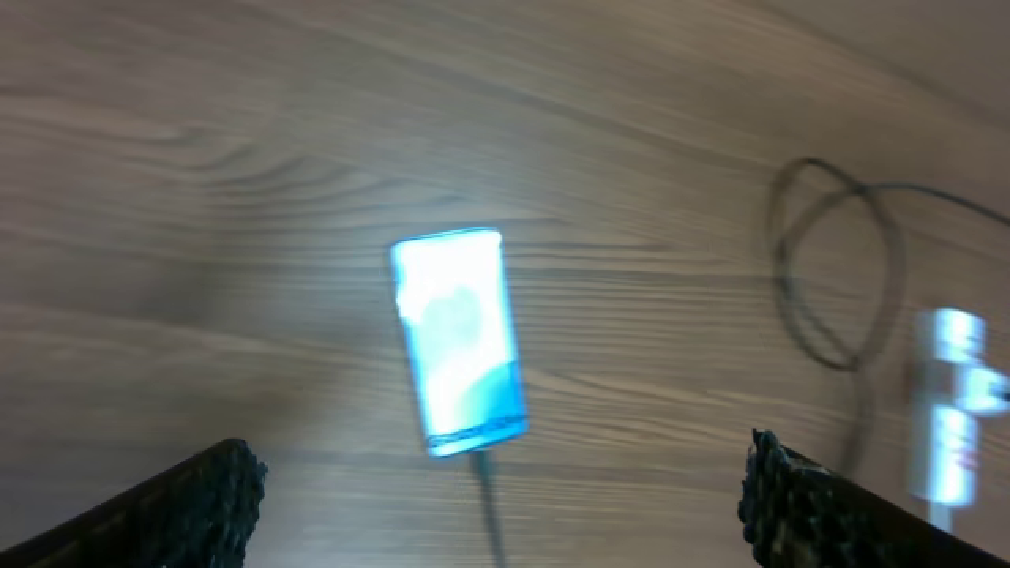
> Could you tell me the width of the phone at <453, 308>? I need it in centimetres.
7.8 cm
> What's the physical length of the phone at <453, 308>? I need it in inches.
6.2 in
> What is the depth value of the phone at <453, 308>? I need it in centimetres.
36.6 cm
